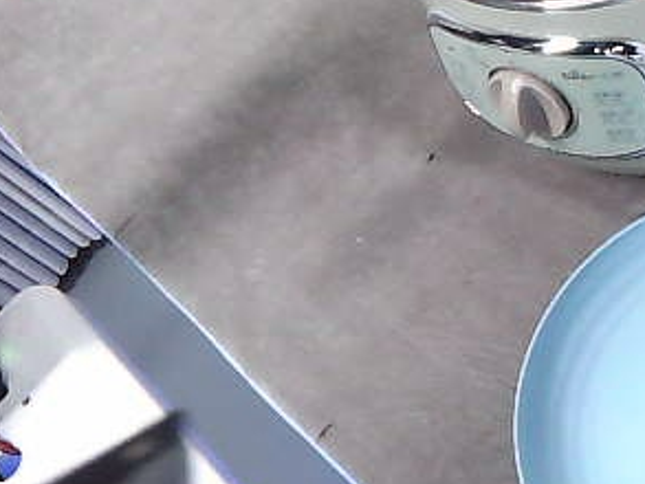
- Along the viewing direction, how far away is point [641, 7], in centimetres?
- That's 35.5 centimetres.
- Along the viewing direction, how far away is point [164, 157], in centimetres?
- That's 65.8 centimetres.
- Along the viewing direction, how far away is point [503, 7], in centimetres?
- That's 38.6 centimetres.
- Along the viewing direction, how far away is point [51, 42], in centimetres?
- That's 79.4 centimetres.
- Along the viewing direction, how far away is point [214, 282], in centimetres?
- That's 57.9 centimetres.
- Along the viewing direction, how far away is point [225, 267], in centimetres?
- That's 58.1 centimetres.
